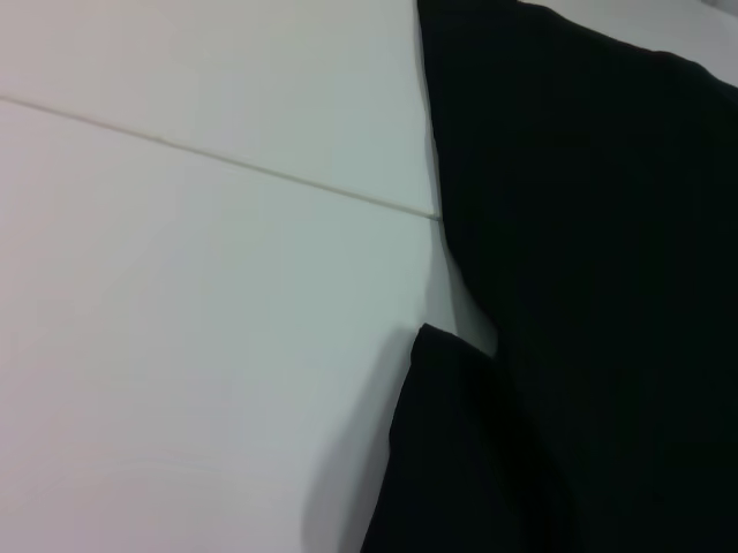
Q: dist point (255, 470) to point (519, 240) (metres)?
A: About 0.183 metres, straight-line.
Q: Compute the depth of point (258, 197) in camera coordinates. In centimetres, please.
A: Approximately 30.5 centimetres.
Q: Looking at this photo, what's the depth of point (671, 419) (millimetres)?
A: It's about 285 millimetres away.
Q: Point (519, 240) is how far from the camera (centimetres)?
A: The camera is 34.1 centimetres from point (519, 240).
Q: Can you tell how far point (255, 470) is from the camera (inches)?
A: Its depth is about 8.5 inches.
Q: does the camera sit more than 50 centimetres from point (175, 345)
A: No.
